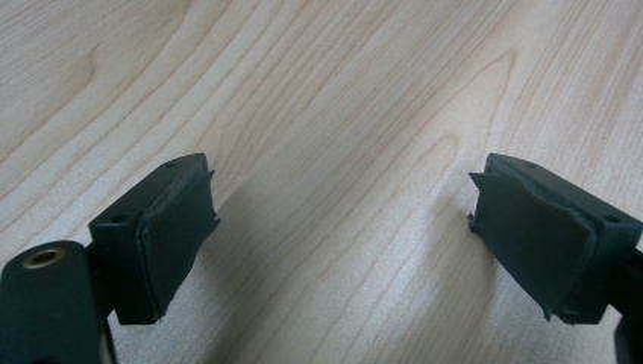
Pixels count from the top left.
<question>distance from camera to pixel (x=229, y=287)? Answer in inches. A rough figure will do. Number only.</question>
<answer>4</answer>
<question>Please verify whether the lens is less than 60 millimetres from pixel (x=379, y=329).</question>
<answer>no</answer>
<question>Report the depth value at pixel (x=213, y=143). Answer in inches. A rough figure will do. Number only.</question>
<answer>5</answer>
